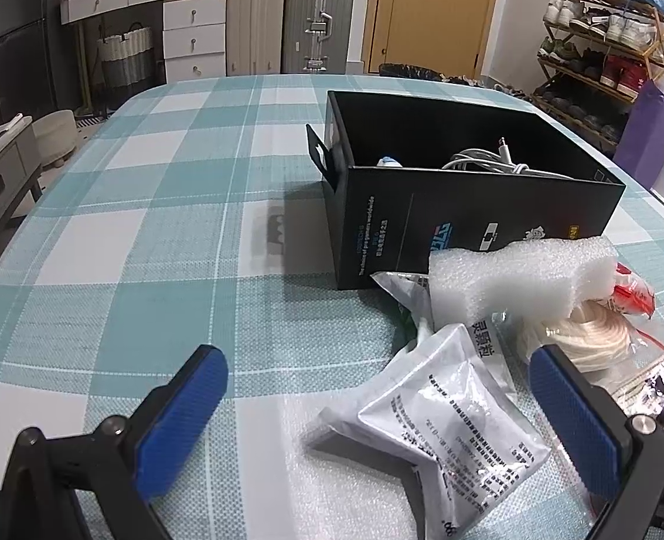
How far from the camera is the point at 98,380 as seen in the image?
143mm

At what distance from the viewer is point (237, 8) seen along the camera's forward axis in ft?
4.646

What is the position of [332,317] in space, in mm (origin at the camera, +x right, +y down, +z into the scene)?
(0, 24, 183)

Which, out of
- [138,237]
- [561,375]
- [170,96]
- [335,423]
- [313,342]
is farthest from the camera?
[170,96]

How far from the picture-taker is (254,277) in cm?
20.0

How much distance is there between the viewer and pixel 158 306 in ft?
0.590

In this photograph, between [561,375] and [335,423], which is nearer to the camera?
[561,375]

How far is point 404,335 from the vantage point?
17.5cm

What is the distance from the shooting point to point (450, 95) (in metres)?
0.510

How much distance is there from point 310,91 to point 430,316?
416mm

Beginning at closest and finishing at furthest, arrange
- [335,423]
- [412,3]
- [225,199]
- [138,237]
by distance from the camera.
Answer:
[335,423] → [138,237] → [225,199] → [412,3]

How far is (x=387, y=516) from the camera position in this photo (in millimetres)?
112

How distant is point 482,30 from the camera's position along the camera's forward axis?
2037 millimetres

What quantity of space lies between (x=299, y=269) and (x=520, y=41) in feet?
8.376

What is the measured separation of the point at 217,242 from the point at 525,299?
0.584 ft

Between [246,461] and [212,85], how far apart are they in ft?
1.723

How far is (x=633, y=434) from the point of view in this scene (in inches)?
2.14

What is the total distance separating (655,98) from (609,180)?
1315 mm

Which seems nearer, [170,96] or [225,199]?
[225,199]

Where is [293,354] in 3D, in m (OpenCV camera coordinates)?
(-0.019, 0.040, 0.166)

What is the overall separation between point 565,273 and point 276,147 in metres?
0.271

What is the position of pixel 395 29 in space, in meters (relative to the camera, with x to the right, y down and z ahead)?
(0.382, -1.620, 2.008)

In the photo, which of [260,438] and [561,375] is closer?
[561,375]
